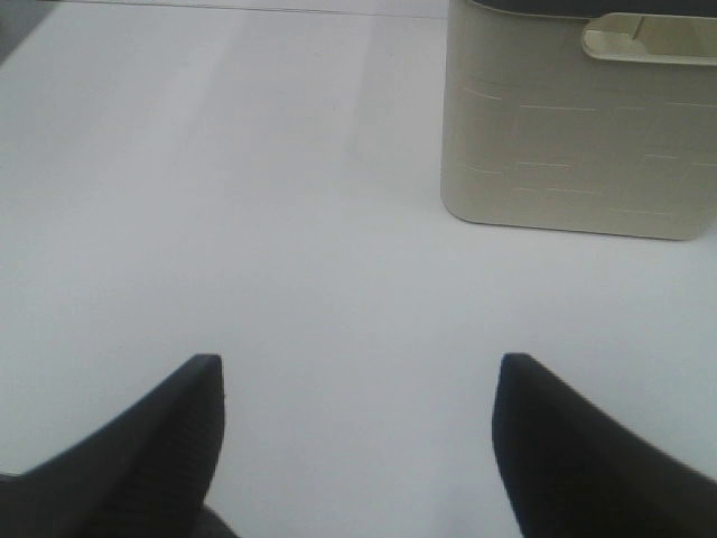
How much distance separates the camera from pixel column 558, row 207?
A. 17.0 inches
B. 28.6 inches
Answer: A
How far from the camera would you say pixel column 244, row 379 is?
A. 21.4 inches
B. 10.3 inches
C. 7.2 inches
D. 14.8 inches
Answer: D
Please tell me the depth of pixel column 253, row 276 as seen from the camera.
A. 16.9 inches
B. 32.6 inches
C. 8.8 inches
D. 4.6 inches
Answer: A
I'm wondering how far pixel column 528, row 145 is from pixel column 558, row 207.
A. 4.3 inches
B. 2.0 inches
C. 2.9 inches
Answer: C
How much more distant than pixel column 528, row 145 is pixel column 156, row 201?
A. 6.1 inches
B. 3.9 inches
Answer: B
